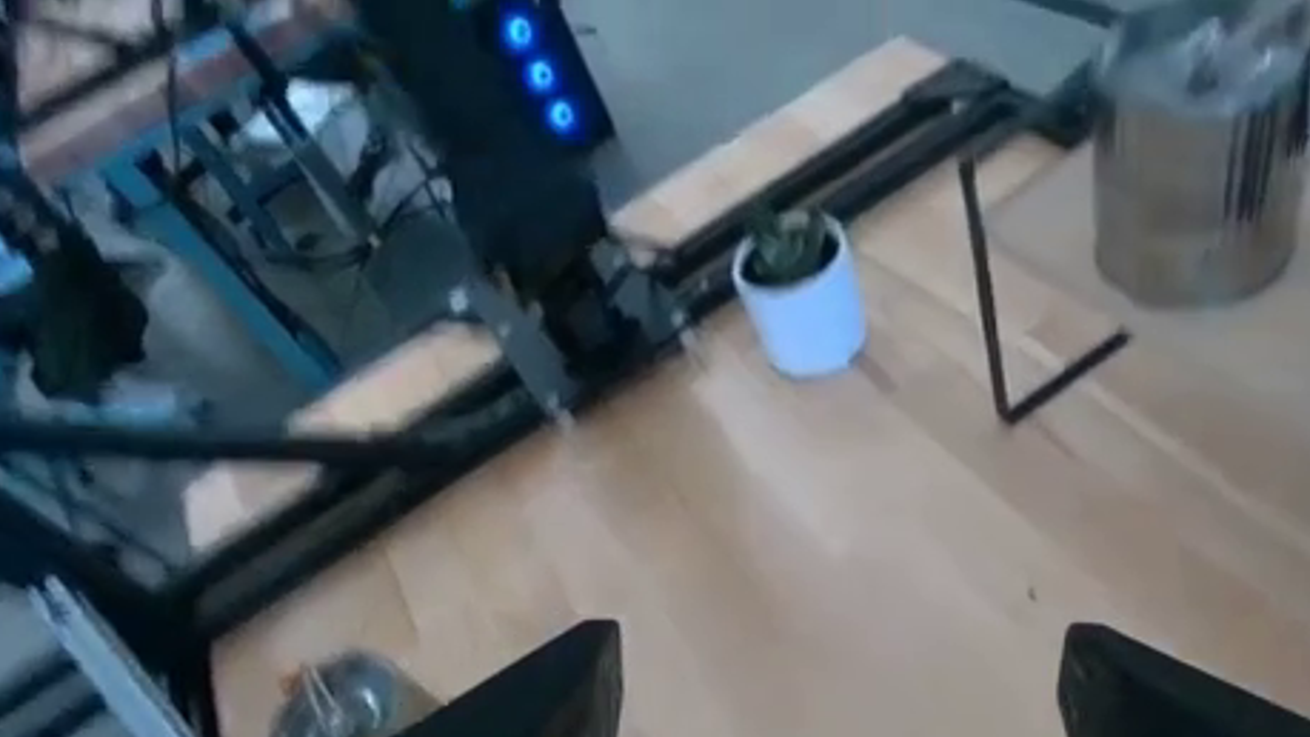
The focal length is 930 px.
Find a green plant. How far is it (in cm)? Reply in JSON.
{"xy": [789, 238], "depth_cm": 58.8}
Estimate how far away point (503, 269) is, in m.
0.606
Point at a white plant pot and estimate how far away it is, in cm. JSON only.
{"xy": [809, 321], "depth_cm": 58.7}
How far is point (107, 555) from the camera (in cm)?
59.4
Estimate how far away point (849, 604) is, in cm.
50.9
